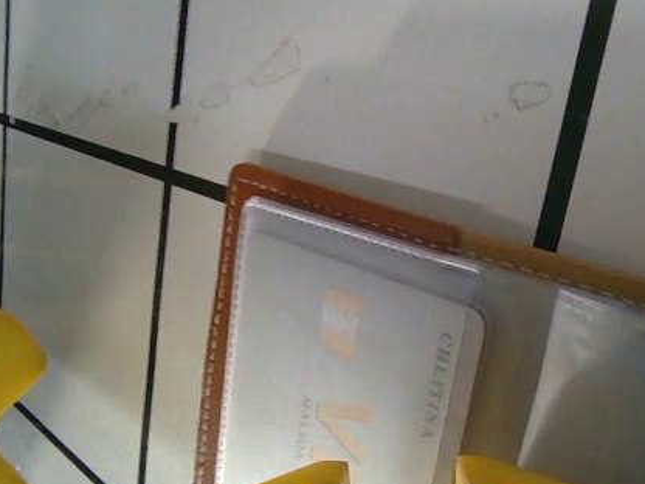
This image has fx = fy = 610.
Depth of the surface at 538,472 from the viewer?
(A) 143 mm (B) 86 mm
(B)
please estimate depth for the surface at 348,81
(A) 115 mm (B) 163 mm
(A)
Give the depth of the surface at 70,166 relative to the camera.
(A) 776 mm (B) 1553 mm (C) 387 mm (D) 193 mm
(D)
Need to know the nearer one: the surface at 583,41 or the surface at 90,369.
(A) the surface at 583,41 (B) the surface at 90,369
(A)
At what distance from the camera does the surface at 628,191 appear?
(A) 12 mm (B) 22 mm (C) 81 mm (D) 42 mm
(C)
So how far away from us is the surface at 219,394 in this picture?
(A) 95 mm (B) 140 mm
(B)
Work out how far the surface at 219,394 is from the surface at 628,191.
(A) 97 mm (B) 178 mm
(A)
